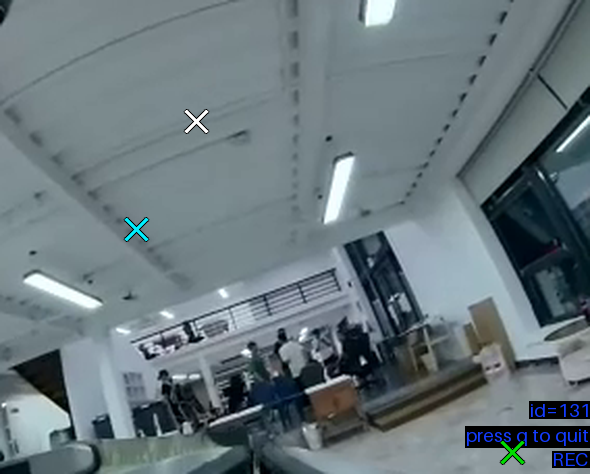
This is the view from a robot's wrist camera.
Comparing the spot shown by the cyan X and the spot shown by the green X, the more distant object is the spot shown by the cyan X.
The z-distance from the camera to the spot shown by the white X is 2.21 m.
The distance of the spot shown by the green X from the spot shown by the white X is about 3.18 m.
